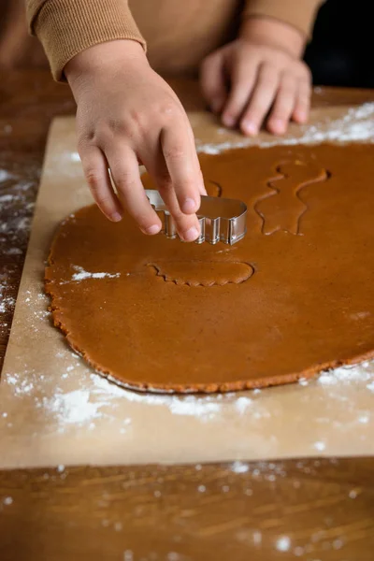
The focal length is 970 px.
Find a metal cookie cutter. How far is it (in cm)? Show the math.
Pixel: (208, 218)
Edges: (151, 204), (246, 225)
Apparent size = √((246 - 151)² + (225 - 204)²) = 97 px
Physical size ≈ 6.0 cm
Distance from the camera = focal length · physical size / apparent size = 970 · 6.0 / 97 = 60.0 cm
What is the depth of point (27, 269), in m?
0.62
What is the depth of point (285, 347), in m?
0.54
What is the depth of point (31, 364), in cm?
54.7
